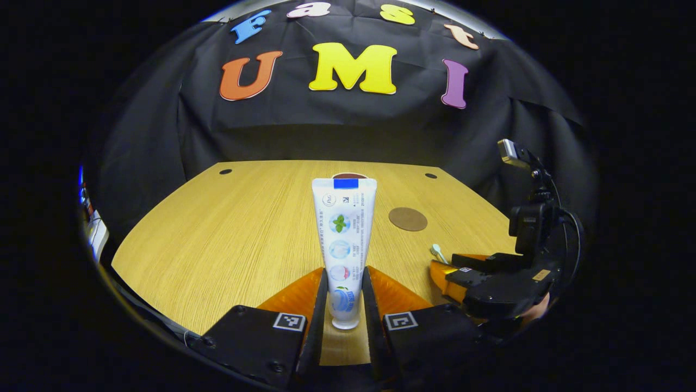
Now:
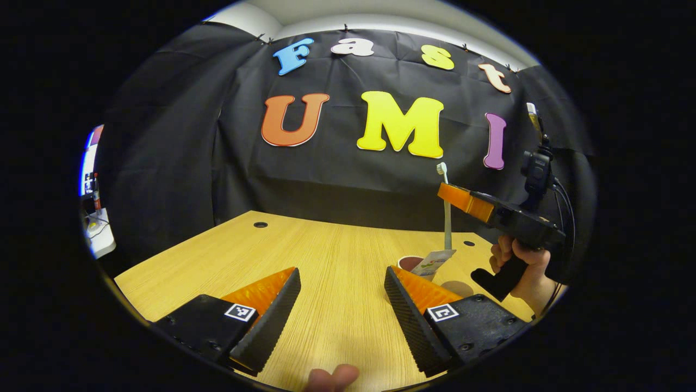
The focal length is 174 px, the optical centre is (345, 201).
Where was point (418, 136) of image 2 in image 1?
[369, 76]
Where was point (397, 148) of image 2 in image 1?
[348, 86]
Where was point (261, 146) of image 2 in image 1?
[220, 103]
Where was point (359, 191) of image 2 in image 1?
[314, 128]
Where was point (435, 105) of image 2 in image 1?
[387, 51]
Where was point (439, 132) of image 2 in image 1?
[391, 72]
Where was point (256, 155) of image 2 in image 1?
[216, 112]
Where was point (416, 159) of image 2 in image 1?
[368, 96]
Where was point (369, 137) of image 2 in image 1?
[320, 79]
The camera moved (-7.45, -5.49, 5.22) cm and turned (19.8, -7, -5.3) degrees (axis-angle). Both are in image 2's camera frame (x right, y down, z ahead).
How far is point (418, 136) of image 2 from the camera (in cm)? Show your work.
In image 1: (369, 76)
Lens distortion: too large to triangulate
Estimated depth ≈ 58.3 cm
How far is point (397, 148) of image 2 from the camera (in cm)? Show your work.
In image 1: (348, 86)
Lens distortion: too large to triangulate
Estimated depth ≈ 60.5 cm
